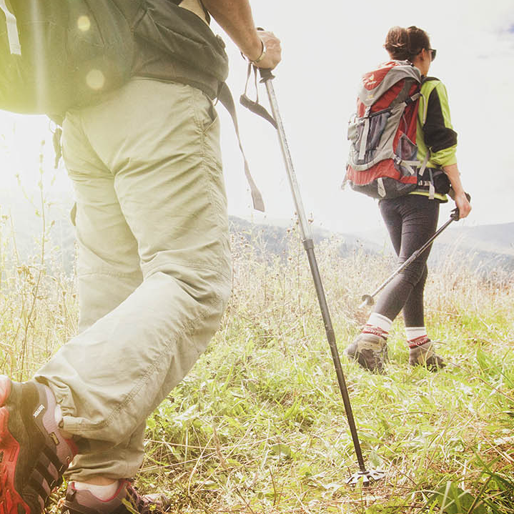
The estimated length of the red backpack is 53.3 cm.
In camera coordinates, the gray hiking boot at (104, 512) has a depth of 97.6 cm.
